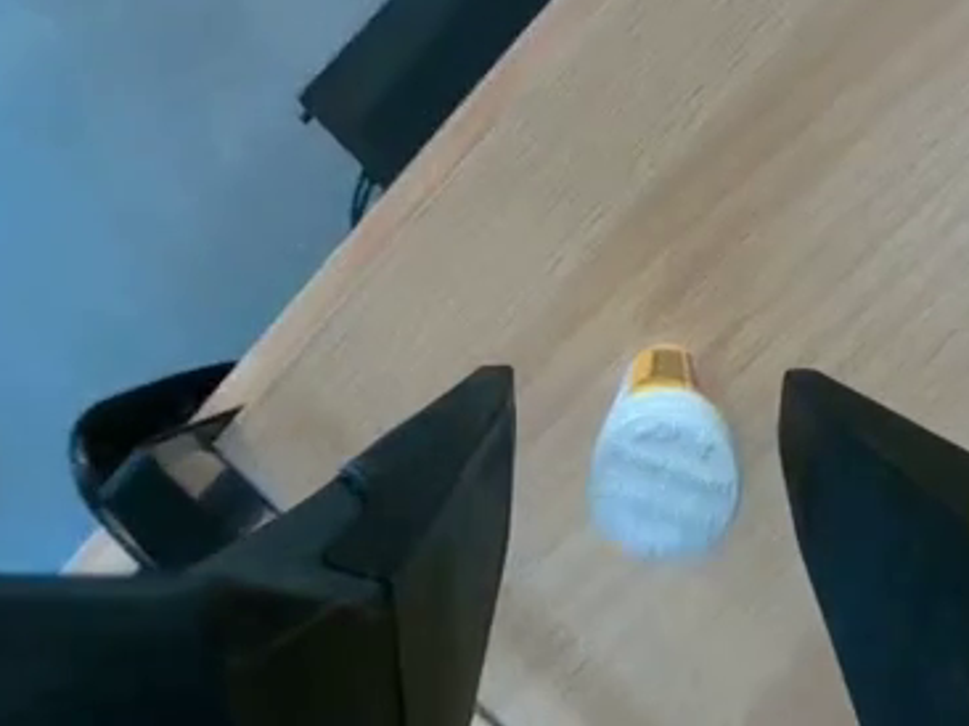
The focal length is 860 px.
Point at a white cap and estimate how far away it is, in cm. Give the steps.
Pixel: (657, 470)
Endpoints: (594, 451), (734, 451)
Apparent span = 734 − 594 = 140 px
True span ≈ 1.6 cm
Depth = focal length × true span / apparent span = 860 × 1.6 / 140 = 9.8 cm
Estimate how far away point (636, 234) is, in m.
0.17
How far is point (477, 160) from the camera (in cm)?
17.4
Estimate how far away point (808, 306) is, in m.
0.17
